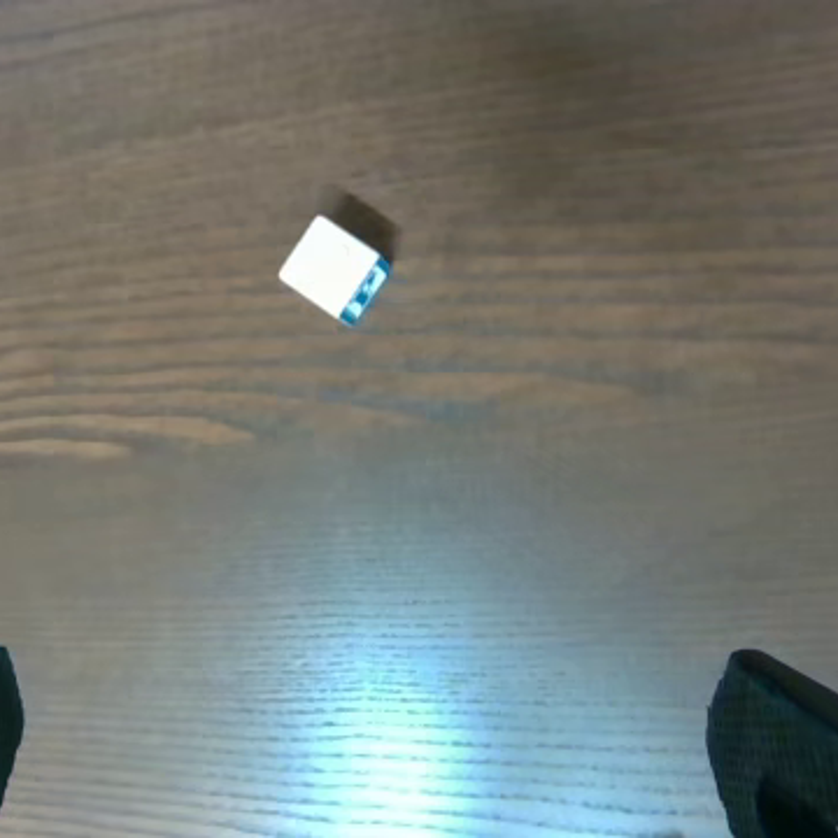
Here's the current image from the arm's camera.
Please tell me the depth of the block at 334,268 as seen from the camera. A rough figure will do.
Estimated at 30cm.
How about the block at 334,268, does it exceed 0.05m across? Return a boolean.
False
